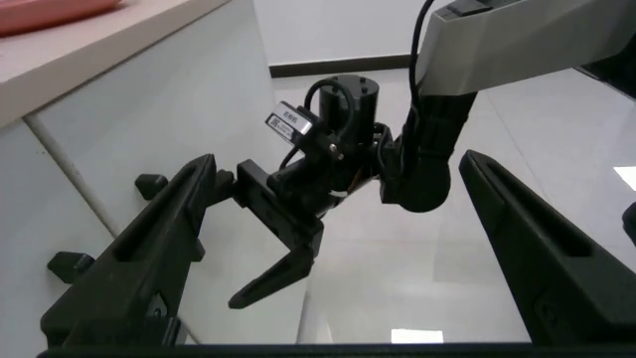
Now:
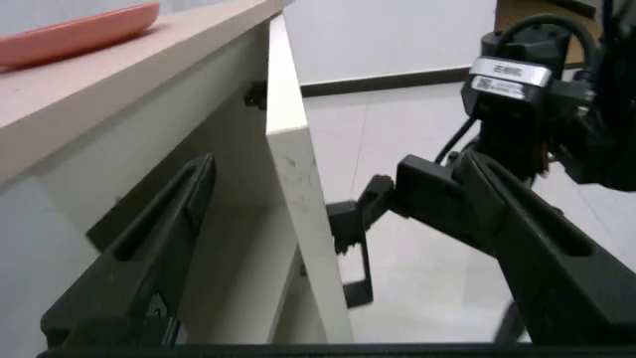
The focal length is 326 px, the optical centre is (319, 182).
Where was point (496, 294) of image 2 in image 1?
[455, 261]
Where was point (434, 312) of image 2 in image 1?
[399, 277]
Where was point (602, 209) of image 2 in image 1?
[554, 185]
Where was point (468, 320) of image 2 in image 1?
[429, 284]
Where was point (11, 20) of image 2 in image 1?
out of view
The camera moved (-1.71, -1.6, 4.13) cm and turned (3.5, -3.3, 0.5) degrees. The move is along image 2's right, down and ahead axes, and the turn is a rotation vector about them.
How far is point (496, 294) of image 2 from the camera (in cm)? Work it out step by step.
Match in image 1: (455, 261)
Lens distortion: small
With the camera's turn undone = (455, 261) rotated by (-3.5, 3.3, -0.5) degrees = (481, 284)
Parallax in x = 481 - 496 = -15 px
Pixels from centre = 481 - 319 = 162 px
Depth = (focal length * move right - pixels from centre * move ahead) / parallax = (326 * (-1.71) - 162 * 4.13) / (-15) = (-557.46 - 669.06) / (-15) = -1226.52 / (-15) = 81.8 cm
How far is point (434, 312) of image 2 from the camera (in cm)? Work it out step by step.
Match in image 1: (399, 277)
Lens distortion: small
With the camera's turn undone = (399, 277) rotated by (-3.5, 3.3, -0.5) degrees = (422, 300)
Parallax in x = 422 - 434 = -12 px
Pixels from centre = 422 - 319 = 103 px
Depth = (focal length * move right - pixels from centre * move ahead) / parallax = (326 * (-1.71) - 103 * 4.13) / (-12) = (-557.46 - 425.39) / (-12) = -982.85 / (-12) = 81.9 cm
